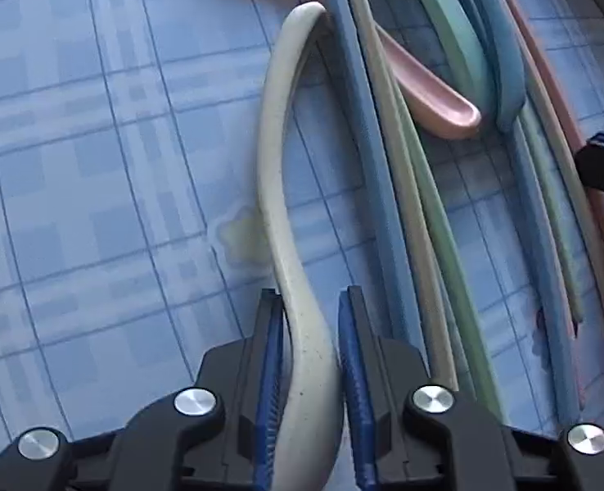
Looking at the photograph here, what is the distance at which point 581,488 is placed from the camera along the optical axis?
56 mm

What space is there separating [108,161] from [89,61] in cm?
3.1

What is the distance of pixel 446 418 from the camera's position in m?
0.073

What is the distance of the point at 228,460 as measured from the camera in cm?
7.0

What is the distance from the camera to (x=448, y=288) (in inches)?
5.76

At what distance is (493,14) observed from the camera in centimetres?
15.0

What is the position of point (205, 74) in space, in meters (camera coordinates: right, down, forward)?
(-0.028, -0.049, 0.138)

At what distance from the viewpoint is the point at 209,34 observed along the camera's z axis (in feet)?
0.460

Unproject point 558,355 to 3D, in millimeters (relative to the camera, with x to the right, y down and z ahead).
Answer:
(90, 41, 160)

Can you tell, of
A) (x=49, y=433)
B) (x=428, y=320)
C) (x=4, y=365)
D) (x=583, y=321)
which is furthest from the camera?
(x=583, y=321)

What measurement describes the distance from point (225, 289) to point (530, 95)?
0.138m

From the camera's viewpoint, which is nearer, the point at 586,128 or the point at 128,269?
the point at 128,269

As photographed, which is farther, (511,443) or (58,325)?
(58,325)

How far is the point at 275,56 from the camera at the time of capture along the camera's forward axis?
13.9 cm

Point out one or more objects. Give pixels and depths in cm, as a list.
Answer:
- white spoon (278, 147): 13.4 cm

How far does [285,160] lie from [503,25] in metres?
0.089

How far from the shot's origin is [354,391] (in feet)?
0.281
